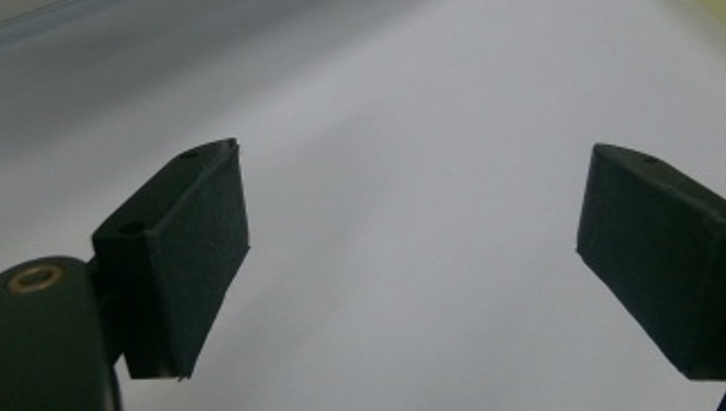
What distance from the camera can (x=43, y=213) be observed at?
15.4cm

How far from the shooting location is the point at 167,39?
7.39 inches

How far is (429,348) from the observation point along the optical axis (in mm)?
174

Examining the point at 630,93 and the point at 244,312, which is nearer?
the point at 244,312

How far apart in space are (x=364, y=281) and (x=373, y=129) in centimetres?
6.3

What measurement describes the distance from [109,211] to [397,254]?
0.099 m

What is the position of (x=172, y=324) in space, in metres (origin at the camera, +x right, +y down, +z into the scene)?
(-0.029, 0.018, 0.078)

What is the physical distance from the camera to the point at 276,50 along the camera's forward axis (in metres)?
0.200

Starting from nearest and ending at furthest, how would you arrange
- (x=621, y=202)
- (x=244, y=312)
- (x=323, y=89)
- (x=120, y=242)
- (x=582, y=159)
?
(x=120, y=242), (x=621, y=202), (x=244, y=312), (x=323, y=89), (x=582, y=159)

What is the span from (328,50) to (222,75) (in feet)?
0.152

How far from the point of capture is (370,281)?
177 millimetres

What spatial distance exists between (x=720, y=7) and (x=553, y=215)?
22.8cm

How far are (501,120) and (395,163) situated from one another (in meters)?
0.060

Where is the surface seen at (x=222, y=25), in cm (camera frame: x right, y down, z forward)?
(-5.7, -7.3, 19.7)

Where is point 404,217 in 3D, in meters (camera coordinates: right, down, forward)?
(0.016, 0.005, 0.190)

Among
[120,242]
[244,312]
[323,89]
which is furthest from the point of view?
[323,89]

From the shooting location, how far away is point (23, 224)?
15.2 centimetres

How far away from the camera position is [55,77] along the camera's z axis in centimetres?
17.0

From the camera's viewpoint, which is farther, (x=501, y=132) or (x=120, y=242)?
(x=501, y=132)

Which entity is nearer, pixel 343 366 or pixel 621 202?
pixel 621 202

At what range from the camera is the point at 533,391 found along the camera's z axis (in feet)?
0.587

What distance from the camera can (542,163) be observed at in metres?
0.219
